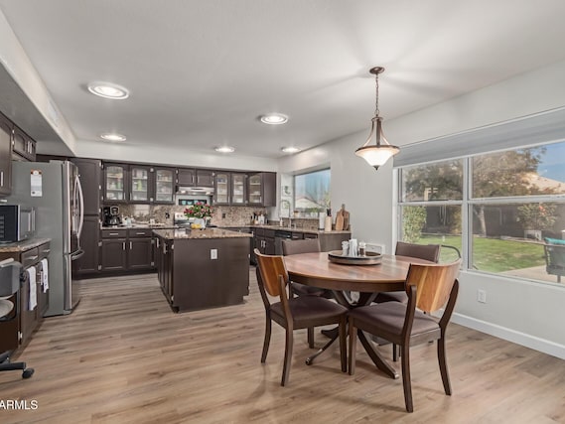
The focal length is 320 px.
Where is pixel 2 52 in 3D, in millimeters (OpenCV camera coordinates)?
(-1744, -996, 1995)

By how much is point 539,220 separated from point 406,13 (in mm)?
2209

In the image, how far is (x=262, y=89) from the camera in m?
3.20

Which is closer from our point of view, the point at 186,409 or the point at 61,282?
the point at 186,409

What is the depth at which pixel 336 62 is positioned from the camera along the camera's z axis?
2592mm

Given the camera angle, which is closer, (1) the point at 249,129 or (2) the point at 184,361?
(2) the point at 184,361

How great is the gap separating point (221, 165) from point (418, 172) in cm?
402

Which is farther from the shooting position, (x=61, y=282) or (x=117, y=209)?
(x=117, y=209)

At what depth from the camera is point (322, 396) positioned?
6.51 ft

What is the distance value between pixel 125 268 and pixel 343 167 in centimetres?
418

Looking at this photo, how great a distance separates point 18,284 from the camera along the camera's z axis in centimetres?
215

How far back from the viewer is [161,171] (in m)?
6.23

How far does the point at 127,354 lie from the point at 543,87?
410cm

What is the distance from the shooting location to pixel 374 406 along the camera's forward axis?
6.20ft

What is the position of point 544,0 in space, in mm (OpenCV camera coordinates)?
(1516, -1224, 1829)

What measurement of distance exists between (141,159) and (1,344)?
13.2 feet

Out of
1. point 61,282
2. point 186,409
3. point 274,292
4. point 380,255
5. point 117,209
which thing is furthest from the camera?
point 117,209

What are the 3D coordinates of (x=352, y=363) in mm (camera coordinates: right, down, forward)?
(487, 1066, 2229)

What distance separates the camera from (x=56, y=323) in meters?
3.29

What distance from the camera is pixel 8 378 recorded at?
2.20 meters

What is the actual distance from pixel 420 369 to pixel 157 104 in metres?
3.65

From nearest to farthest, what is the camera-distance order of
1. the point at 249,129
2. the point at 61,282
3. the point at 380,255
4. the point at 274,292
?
the point at 274,292 → the point at 380,255 → the point at 61,282 → the point at 249,129

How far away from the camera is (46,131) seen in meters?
3.68
